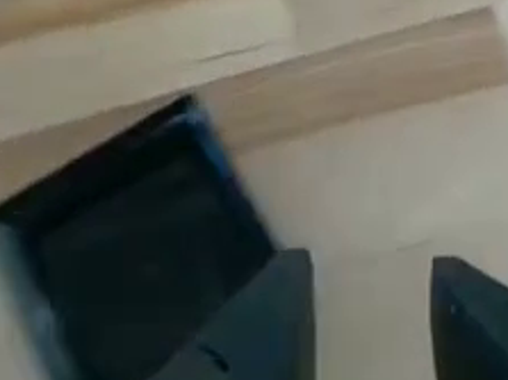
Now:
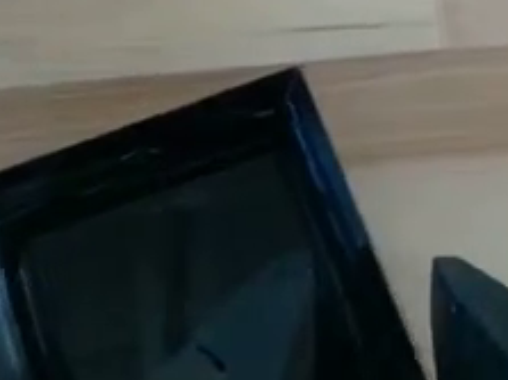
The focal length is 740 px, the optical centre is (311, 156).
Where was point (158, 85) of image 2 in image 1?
[107, 118]
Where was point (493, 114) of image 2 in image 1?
[341, 97]
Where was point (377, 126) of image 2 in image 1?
[260, 120]
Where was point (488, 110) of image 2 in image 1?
[337, 94]
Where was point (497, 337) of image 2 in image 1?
on the gripper
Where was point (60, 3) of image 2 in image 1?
[33, 73]
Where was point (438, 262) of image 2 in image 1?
on the gripper
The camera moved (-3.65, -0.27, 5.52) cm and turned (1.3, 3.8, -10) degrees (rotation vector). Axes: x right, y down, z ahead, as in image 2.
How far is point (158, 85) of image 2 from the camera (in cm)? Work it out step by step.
In image 1: (107, 118)
Lens distortion: small
Corrected for the turn = (107, 118) rotated by (-1.3, -3.8, 10) degrees = (62, 94)
Parallax in x = 62 - 158 = -96 px
Pixels from centre = 62 - 311 = -249 px
Depth = (focal length * move right - pixels from centre * move ahead) / parallax = (740 * (-3.65) - (-249) * 5.52) / (-96) = (-2701 - (-1374.48)) / (-96) = -1326.52 / (-96) = 13.8 cm
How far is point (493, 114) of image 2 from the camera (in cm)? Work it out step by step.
In image 1: (341, 97)
Lens distortion: small
Corrected for the turn = (341, 97) rotated by (-1.3, -3.8, 10) degrees = (300, 116)
Parallax in x = 300 - 493 = -193 px
Pixels from centre = 300 - 311 = -11 px
Depth = (focal length * move right - pixels from centre * move ahead) / parallax = (740 * (-3.65) - (-11) * 5.52) / (-193) = (-2701 - (-60.72)) / (-193) = -2640.28 / (-193) = 13.7 cm
